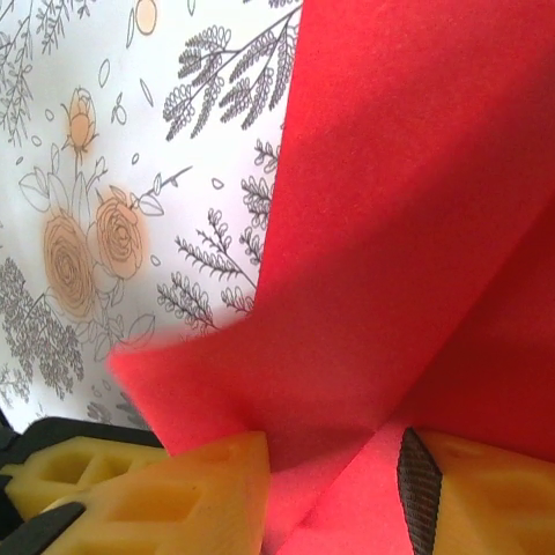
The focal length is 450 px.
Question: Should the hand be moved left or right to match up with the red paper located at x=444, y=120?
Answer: Right for the red paper located at x=444, y=120.

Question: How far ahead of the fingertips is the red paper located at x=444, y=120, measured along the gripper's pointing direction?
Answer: Roughly 7 mm.

